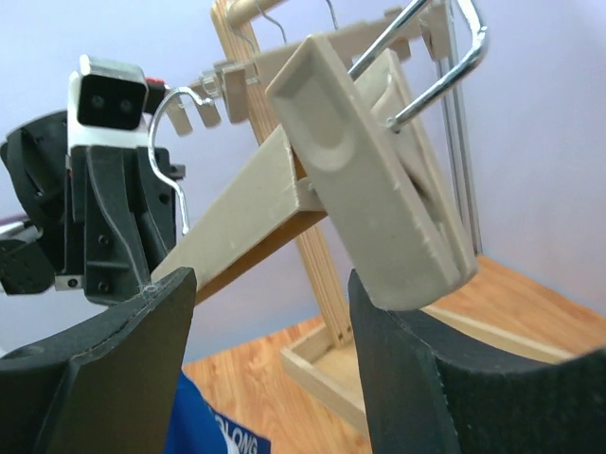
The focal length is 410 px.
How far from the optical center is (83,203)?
0.253m

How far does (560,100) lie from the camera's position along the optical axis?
591mm

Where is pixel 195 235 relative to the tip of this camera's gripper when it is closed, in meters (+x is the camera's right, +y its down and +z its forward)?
(-0.030, -0.015, 0.005)

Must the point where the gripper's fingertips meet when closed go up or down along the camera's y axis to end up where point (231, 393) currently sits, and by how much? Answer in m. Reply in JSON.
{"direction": "down", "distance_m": 0.266}

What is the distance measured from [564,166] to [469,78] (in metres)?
0.246

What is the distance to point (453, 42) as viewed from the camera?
74.4cm

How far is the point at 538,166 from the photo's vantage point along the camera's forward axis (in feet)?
2.200

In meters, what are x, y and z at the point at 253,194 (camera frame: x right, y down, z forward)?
(-0.014, -0.009, 0.115)

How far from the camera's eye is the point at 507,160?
29.01 inches

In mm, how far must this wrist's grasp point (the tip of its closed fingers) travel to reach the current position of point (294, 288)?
715

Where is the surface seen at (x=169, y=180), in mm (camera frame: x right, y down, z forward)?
(-89, -31, 268)

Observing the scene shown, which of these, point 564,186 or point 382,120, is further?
point 564,186

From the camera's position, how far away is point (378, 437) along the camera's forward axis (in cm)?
10.1

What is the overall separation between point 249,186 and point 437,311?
0.627m

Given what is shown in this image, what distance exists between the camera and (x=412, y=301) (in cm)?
7.8

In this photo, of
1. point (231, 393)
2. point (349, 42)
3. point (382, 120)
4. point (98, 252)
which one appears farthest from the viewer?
point (231, 393)

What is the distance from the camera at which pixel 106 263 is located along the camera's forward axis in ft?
0.806

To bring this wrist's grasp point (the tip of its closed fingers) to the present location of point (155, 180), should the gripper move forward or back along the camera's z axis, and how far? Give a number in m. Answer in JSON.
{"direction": "forward", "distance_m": 0.114}

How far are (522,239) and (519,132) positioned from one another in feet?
0.671

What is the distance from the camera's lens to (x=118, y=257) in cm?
24.2

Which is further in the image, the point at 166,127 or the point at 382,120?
the point at 166,127

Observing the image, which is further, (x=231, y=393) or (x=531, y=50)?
(x=231, y=393)

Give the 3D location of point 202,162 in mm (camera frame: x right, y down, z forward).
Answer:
(-185, -119, 739)

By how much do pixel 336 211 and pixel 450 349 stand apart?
3.4 cm

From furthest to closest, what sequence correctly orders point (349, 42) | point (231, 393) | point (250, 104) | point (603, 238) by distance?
1. point (231, 393)
2. point (603, 238)
3. point (250, 104)
4. point (349, 42)

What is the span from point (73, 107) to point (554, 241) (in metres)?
0.723

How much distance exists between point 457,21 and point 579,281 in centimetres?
48.8
